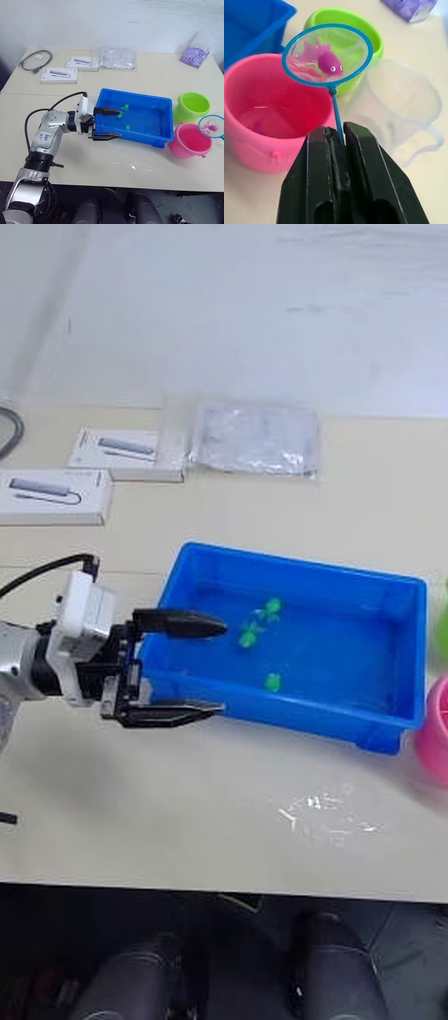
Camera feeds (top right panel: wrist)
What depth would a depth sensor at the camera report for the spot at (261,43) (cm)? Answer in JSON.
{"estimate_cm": 24.3}
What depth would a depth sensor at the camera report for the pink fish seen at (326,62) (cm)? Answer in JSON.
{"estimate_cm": 18.3}
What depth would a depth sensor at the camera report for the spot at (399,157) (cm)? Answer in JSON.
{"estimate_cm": 29.8}
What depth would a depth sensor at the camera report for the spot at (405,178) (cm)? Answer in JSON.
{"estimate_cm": 6.3}
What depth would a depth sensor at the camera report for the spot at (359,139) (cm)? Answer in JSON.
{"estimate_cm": 7.3}
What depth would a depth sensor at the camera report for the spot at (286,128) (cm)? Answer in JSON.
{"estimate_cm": 24.8}
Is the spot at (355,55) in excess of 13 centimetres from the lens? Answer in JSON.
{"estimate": true}
